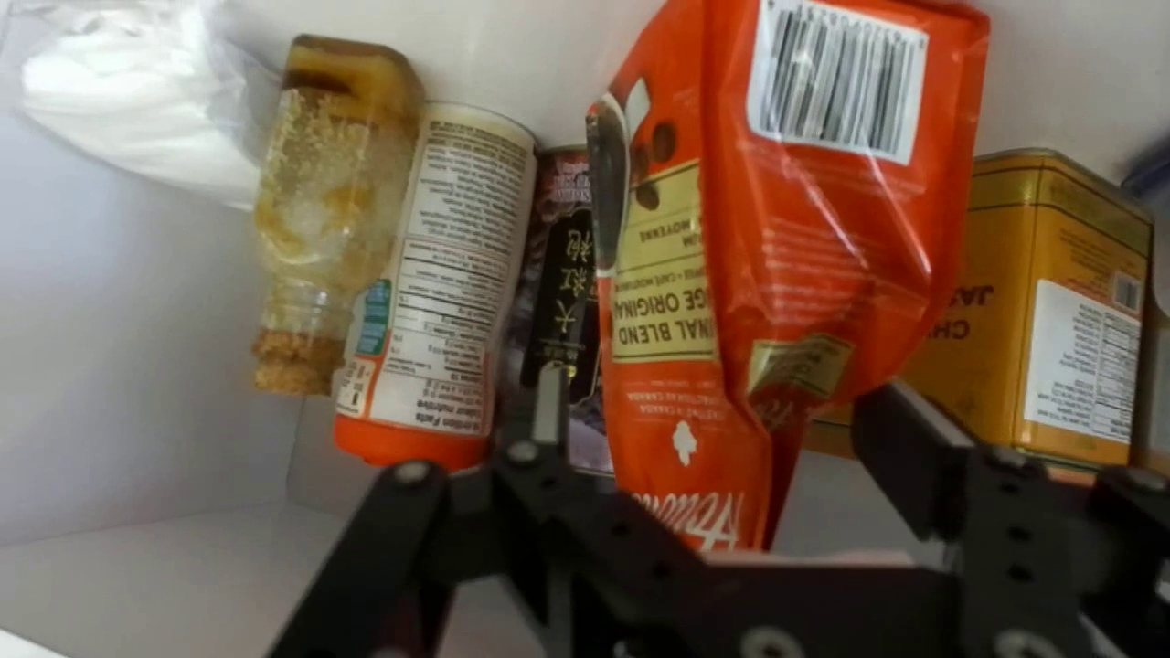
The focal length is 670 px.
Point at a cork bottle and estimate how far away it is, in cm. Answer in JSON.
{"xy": [329, 193], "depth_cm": 22.3}
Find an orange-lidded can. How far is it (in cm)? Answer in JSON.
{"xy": [439, 275], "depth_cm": 25.7}
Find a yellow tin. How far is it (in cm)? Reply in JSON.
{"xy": [1069, 312], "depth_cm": 21.8}
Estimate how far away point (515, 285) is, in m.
0.29
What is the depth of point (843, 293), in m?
0.15
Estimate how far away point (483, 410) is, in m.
0.27
